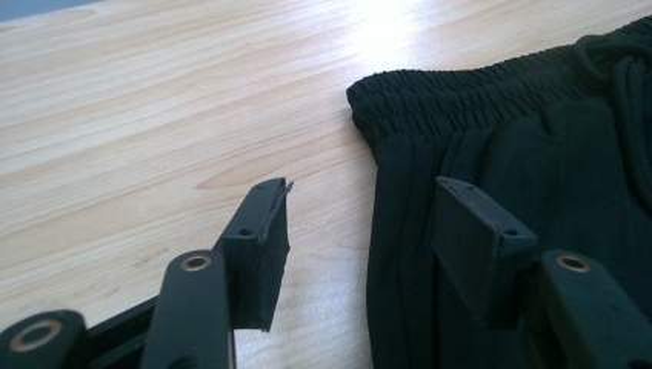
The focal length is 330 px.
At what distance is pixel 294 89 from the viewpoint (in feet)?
0.658

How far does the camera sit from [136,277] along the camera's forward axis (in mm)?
142

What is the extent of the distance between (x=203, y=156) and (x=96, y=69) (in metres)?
0.102

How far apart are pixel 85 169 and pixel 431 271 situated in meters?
0.173

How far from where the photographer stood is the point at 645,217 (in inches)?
6.12

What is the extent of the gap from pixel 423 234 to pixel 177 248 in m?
0.109

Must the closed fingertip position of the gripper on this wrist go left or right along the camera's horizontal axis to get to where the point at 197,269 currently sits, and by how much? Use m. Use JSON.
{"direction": "left", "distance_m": 0.035}

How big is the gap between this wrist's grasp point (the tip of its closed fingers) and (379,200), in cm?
4.4

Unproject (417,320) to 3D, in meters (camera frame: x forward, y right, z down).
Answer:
(0.119, 0.033, 0.048)

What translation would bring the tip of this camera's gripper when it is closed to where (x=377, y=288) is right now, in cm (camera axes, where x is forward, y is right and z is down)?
(1.4, 1.0, 3.2)

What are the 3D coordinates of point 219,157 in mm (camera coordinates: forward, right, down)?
(174, -56, -14)

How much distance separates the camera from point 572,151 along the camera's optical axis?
171 millimetres

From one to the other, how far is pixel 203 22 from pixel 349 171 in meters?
0.155

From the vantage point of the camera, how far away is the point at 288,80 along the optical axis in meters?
0.204

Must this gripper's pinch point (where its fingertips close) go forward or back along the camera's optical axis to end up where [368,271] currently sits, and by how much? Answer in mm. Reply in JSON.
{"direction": "forward", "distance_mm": 25}

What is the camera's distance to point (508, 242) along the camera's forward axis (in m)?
0.069

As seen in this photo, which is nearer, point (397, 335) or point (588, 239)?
point (397, 335)

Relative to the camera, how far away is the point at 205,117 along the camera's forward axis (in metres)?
0.187

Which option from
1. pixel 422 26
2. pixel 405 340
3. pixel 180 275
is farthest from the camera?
pixel 422 26

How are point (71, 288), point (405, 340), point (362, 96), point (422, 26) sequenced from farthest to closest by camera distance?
point (422, 26)
point (362, 96)
point (71, 288)
point (405, 340)

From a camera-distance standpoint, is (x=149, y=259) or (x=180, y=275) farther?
(x=149, y=259)

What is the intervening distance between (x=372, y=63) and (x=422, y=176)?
3.53 inches

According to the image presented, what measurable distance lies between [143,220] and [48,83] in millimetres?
120

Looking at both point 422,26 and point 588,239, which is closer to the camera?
point 588,239

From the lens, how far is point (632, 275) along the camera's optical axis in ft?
0.443

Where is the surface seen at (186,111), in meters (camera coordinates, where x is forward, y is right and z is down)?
(0.189, -0.079, -0.042)

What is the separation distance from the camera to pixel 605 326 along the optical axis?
0.049 meters
